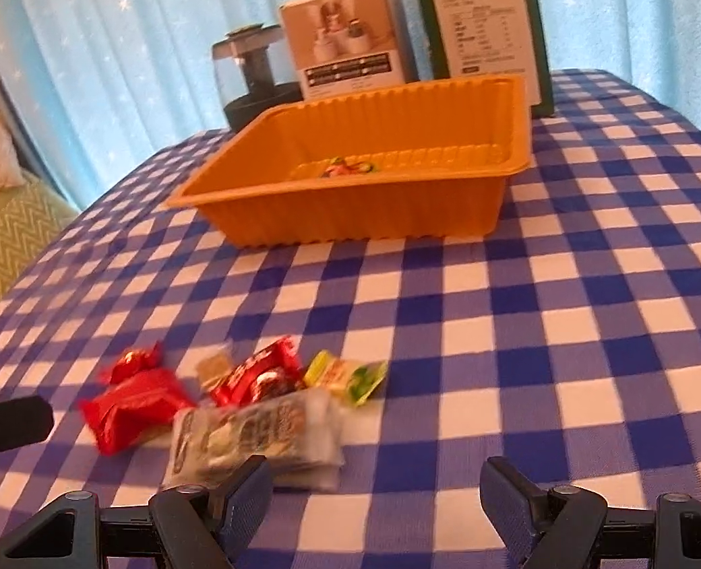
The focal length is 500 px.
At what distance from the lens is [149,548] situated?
0.077m

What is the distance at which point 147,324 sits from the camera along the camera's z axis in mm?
362

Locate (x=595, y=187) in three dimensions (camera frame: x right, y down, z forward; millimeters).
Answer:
(190, -81, 359)

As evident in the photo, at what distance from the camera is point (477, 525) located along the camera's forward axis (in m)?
0.171

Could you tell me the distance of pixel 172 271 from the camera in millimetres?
422

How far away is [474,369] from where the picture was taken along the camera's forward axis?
0.240 m

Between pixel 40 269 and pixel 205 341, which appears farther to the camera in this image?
pixel 40 269

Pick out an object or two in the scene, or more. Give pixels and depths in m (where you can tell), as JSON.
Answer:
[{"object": "orange tray", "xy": [378, 223], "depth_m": 0.355}, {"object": "clear pack", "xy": [257, 436]}, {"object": "yellow-green pack", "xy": [348, 378], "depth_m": 0.242}, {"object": "large red pack", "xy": [135, 409], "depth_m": 0.244}]

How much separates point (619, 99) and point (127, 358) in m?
0.581

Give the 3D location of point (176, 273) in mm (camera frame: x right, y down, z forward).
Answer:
(-149, -12, 415)

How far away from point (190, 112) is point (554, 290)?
1.048 metres

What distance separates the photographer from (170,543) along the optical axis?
69 mm

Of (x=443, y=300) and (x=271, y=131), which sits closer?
(x=443, y=300)

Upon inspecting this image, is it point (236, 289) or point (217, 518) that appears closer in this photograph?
point (217, 518)

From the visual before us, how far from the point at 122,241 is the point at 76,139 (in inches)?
40.78

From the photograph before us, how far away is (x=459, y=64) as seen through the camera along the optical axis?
0.490 metres

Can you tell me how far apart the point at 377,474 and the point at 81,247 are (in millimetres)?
494

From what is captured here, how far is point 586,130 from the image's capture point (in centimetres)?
45.1
